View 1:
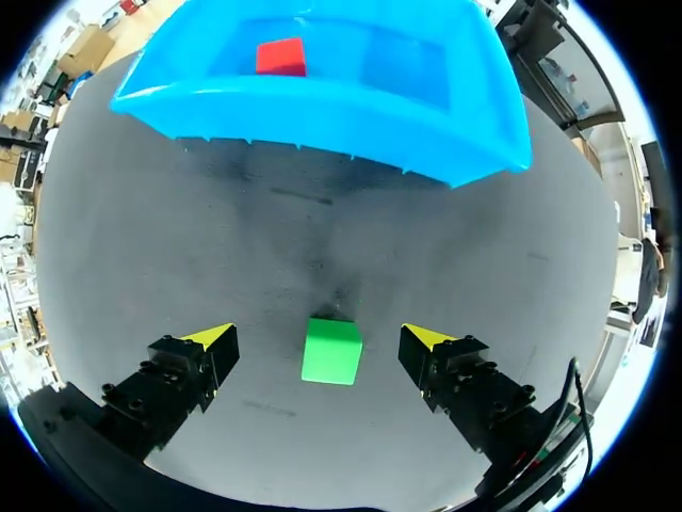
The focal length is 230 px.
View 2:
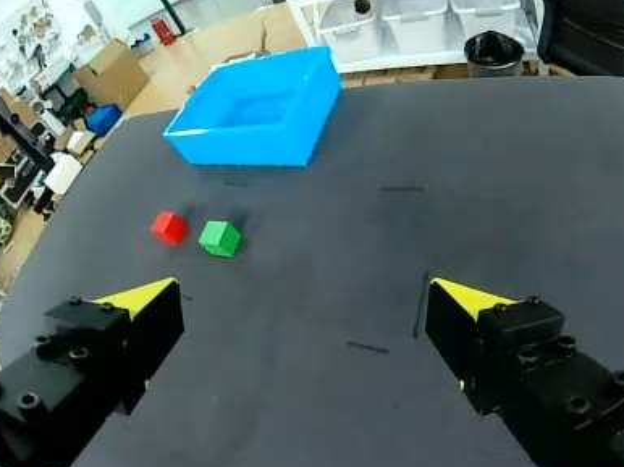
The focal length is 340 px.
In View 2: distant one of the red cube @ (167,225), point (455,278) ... the red cube @ (167,225)
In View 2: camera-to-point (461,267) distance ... 27 centimetres
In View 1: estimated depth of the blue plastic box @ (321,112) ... 8 centimetres
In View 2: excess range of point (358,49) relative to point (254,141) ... 104 centimetres
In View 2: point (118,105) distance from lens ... 283 centimetres
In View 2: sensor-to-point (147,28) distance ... 363 centimetres
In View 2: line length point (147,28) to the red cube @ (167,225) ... 468 centimetres
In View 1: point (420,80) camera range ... 13 centimetres
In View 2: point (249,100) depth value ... 54 centimetres
